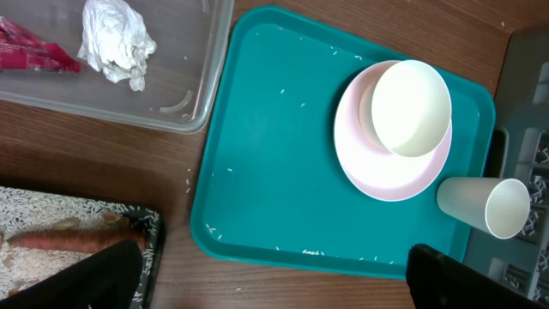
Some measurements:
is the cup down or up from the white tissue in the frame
Down
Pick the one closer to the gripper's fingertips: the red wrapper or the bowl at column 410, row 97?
The red wrapper
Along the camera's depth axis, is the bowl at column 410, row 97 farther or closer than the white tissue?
Farther
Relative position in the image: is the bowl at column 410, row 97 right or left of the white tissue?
Right
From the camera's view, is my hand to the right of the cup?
No
